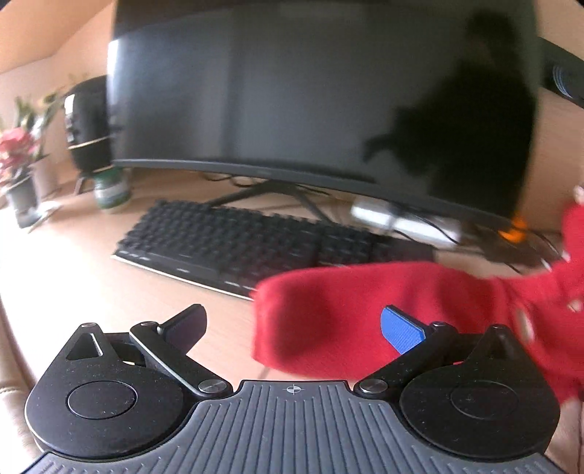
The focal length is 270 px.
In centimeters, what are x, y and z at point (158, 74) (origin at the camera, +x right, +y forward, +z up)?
(-20.6, 32.0, 25.4)

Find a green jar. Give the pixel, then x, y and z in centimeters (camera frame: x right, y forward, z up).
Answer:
(110, 189), at (-35.4, 43.3, 9.9)

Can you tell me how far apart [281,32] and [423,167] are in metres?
0.23

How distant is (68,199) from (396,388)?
76.2 centimetres

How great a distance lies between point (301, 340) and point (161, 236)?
24.5 cm

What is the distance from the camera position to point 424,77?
0.740 feet

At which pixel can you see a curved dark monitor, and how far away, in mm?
(292, 91), 285 mm

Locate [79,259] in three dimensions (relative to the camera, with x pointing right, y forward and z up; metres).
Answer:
(-0.350, 0.344, -0.030)

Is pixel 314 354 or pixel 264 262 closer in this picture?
pixel 314 354

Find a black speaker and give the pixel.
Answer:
(88,120)

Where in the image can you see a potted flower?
(18, 171)

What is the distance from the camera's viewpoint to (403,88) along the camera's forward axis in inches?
9.48

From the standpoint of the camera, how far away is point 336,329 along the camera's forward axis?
0.23 m

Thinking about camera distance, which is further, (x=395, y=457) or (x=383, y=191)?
(x=383, y=191)

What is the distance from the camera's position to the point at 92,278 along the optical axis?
31.4 centimetres

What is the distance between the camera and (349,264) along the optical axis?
1.025 ft

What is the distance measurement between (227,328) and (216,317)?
0.071 ft

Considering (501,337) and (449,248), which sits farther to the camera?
(449,248)

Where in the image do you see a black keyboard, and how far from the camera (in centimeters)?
[226,240], 34.5 centimeters

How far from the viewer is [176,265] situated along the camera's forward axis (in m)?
0.31

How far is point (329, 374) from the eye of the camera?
20.9cm

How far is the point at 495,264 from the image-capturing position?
1.185 ft
